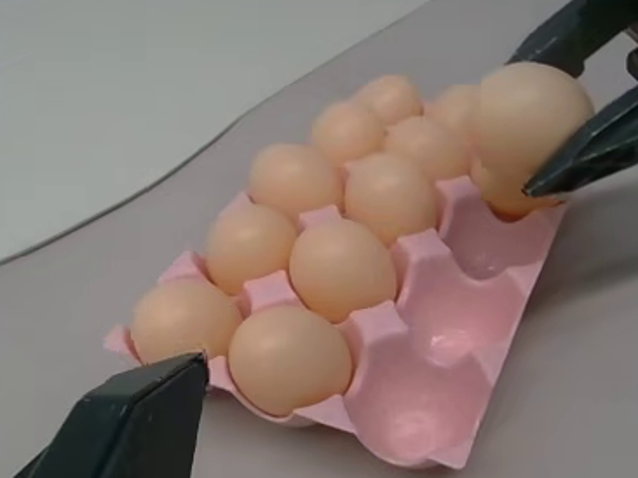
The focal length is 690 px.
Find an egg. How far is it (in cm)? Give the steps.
Location: (290, 358)
Opposite edges: (232, 379), (340, 335)
Span in pixels = sqrt((340 - 232)^2 + (379 - 335)^2) = 117 px
True span: about 3.9 cm
Depth = focal length * true span / span in pixels = 690 * 3.9 / 117 = 23.0 cm
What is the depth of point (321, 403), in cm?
22.1
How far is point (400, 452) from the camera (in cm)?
22.8
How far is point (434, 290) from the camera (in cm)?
27.0
